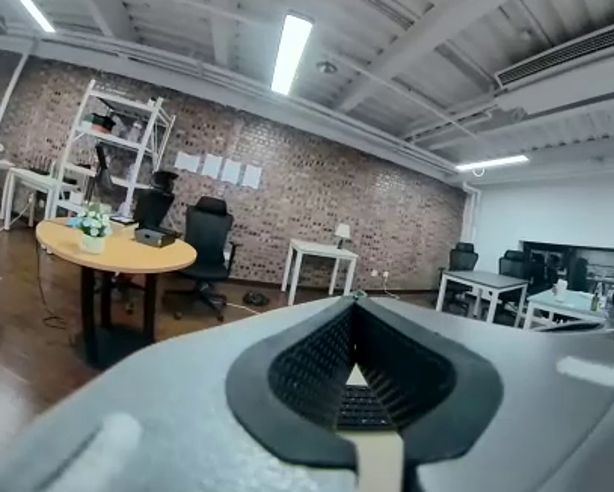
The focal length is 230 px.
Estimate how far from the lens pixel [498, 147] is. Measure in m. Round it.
around 2.85m
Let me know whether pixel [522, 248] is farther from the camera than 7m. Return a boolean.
false
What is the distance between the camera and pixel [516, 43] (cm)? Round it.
around 89cm
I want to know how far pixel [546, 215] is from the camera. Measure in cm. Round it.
around 258cm
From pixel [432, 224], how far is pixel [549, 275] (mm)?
around 2324mm
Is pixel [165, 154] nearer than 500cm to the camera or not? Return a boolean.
true
